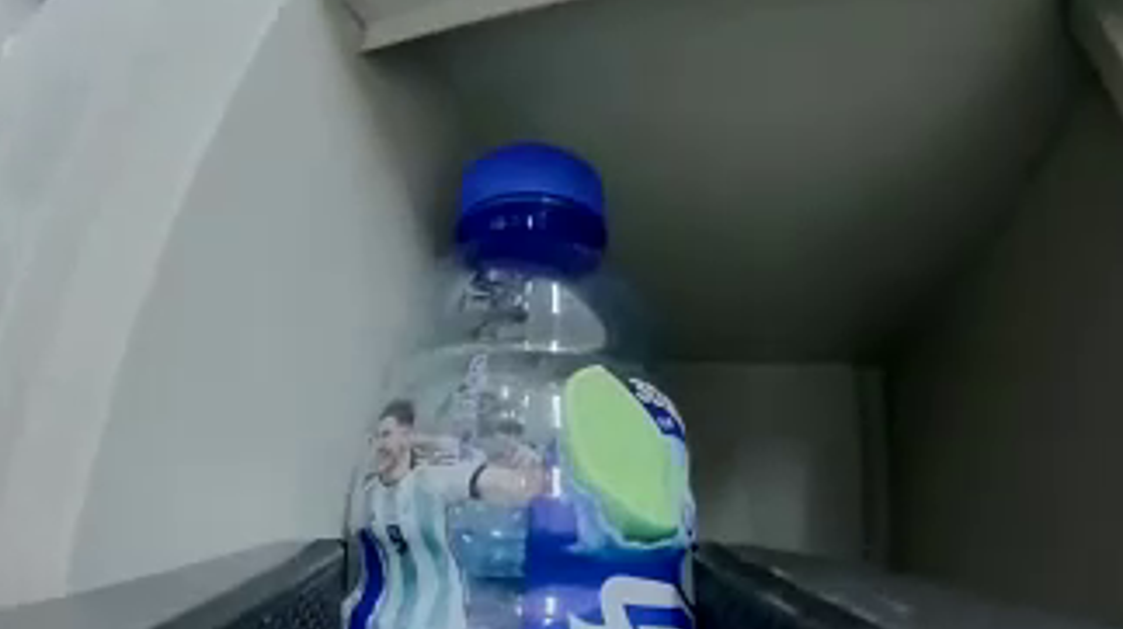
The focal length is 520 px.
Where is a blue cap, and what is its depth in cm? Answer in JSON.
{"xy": [530, 203], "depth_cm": 12.5}
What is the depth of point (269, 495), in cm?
9.4
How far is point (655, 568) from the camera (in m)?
0.091
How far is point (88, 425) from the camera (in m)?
0.066
